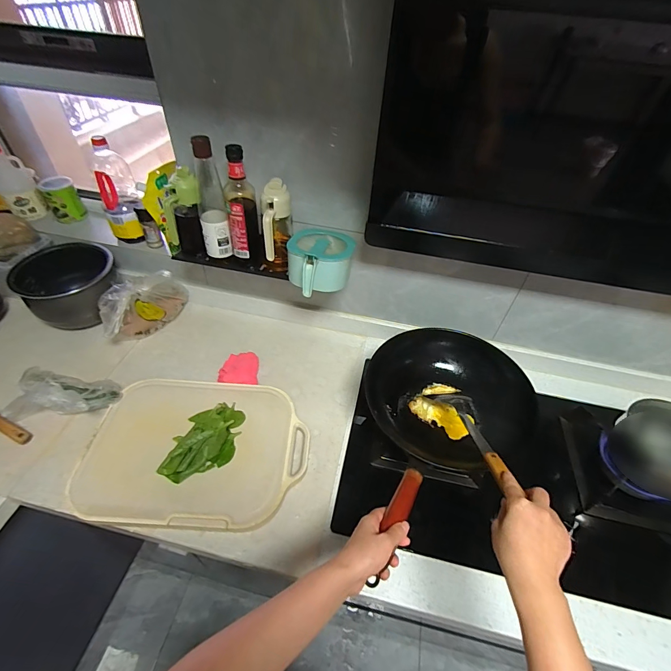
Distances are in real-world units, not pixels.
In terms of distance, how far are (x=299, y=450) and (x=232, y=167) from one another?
1.892ft

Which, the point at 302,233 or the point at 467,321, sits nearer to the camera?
the point at 302,233

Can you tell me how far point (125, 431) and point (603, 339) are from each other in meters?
1.071

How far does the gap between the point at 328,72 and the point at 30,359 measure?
0.916 metres

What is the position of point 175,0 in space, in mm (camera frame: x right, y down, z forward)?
(-256, -537, 565)

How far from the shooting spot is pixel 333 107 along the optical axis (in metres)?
0.638

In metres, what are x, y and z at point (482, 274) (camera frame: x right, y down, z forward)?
(0.329, -0.136, 0.787)

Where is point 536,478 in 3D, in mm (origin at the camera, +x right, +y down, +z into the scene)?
(483, 346, 849)

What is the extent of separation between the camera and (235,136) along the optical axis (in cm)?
71.1

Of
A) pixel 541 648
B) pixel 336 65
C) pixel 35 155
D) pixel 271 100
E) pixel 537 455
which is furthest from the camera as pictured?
pixel 35 155

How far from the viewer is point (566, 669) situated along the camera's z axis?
30.4 centimetres

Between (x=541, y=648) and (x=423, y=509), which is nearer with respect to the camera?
(x=541, y=648)

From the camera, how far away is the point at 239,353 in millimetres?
910

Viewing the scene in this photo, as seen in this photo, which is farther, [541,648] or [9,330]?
[9,330]

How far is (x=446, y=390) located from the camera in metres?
0.769

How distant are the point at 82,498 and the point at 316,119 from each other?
0.810 metres

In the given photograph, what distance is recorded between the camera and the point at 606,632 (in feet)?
1.831

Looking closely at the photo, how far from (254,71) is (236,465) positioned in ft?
2.410

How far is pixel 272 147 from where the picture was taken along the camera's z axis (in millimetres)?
714

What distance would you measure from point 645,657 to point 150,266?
50.96 inches

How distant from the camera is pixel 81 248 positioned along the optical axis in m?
0.964

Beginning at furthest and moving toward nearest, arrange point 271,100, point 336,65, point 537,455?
point 537,455 → point 271,100 → point 336,65

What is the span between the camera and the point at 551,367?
2.902 feet
